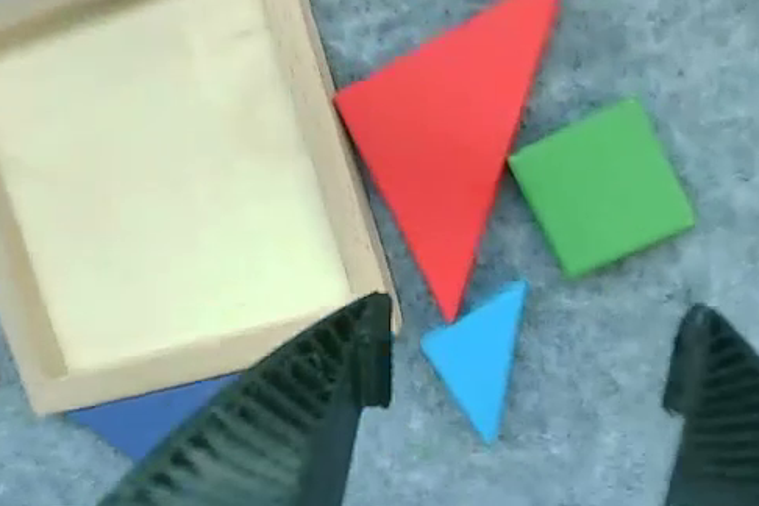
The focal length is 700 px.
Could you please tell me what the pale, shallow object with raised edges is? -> A wooden tray or box
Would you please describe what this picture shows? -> Two dark, ridged gripper fingers reach over a mottled grey surface with a shallow wooden box and several colourful flat shapes, including a red triangle, a green square and a light blue triangle.
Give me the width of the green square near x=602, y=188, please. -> To grasp the green square near x=602, y=188, the gripper must open about 1.4in.
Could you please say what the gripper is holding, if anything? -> It isn't holding anything
